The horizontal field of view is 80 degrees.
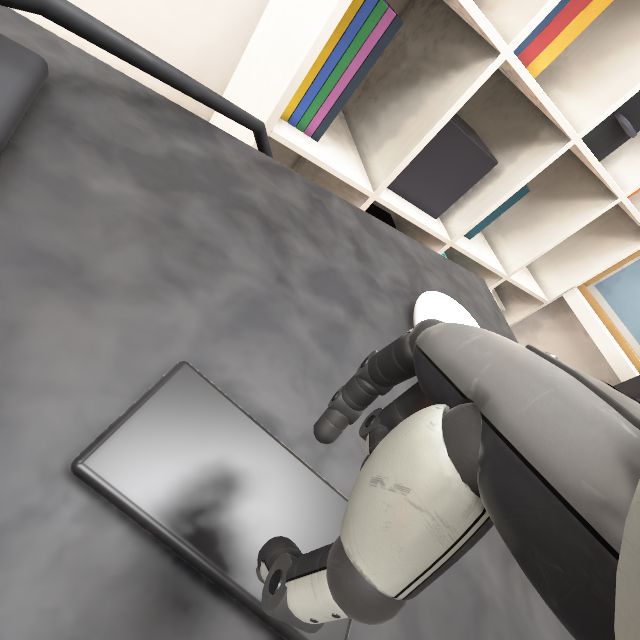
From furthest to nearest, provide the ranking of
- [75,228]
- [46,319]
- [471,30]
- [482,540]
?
[471,30] > [482,540] > [75,228] > [46,319]

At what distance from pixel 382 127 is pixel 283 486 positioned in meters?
1.314

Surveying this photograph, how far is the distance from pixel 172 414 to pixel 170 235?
0.127 m

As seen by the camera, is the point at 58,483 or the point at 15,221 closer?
the point at 58,483

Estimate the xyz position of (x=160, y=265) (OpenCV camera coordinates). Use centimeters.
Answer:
(-9.6, -3.3, 23.0)

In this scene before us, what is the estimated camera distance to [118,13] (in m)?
1.365

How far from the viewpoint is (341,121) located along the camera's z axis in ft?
4.702

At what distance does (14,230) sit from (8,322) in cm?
5.4

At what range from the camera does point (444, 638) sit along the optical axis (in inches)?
8.10

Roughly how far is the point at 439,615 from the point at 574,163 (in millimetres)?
1844

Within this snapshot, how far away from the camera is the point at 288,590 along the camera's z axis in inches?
3.75

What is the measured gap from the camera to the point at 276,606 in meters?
0.095

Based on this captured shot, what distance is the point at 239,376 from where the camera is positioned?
22.0 cm

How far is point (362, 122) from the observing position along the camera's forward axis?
1.374 meters

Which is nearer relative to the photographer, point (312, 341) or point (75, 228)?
point (75, 228)

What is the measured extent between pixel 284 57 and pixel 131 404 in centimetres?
109.6

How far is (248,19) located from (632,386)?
1890mm

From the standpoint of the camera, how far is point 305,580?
0.092 m

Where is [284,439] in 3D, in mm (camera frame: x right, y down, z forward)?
(-20, 67, 214)

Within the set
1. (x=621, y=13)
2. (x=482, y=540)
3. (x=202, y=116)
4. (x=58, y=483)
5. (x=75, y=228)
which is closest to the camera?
(x=58, y=483)

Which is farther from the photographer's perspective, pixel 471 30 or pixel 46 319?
pixel 471 30

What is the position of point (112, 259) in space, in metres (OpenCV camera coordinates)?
(-0.115, -0.034, 0.211)

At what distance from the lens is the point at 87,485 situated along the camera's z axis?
0.477 feet
